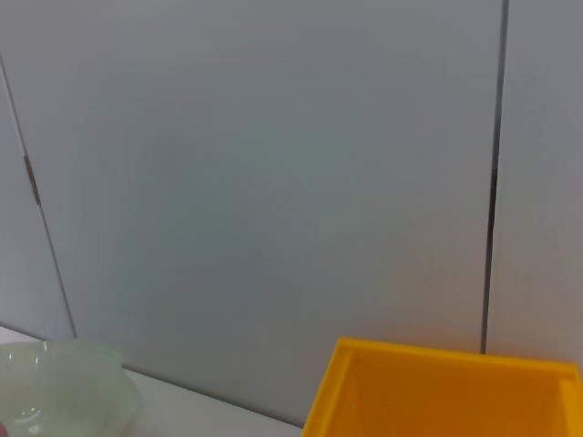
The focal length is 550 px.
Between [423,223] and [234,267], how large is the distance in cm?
15.6

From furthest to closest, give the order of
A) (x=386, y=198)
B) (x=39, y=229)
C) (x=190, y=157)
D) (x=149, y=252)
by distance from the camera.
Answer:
1. (x=39, y=229)
2. (x=149, y=252)
3. (x=190, y=157)
4. (x=386, y=198)

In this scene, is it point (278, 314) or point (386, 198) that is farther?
point (278, 314)

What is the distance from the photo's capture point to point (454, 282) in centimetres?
33.9

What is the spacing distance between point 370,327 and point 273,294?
0.253 feet

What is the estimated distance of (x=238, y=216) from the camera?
1.311ft

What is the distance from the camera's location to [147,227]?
450mm

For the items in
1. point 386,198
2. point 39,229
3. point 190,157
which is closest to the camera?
point 386,198

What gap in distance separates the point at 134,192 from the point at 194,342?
13.9 cm

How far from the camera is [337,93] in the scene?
32.7 centimetres

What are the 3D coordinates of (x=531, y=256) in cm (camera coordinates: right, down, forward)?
(13.1, 2.0, 31.1)

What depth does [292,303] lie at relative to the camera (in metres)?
0.408

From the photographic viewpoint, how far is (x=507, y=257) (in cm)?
31.8

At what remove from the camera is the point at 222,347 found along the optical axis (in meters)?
0.463

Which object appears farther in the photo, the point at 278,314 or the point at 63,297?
the point at 63,297

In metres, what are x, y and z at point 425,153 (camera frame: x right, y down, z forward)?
(0.073, -0.038, 0.316)

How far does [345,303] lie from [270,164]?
11.0cm

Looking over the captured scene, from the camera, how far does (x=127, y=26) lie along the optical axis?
379mm

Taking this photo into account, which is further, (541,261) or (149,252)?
(149,252)

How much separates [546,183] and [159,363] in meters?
0.372

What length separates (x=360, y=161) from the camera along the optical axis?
0.337 metres

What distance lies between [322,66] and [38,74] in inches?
9.88

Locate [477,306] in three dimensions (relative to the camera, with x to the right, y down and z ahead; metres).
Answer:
(0.110, 0.053, 0.338)
